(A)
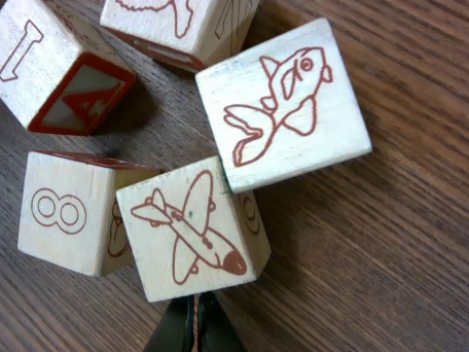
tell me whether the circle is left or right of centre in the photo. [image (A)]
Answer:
left
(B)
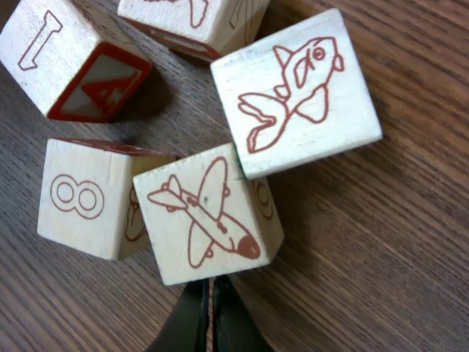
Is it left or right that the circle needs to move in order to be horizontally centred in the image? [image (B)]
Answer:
right
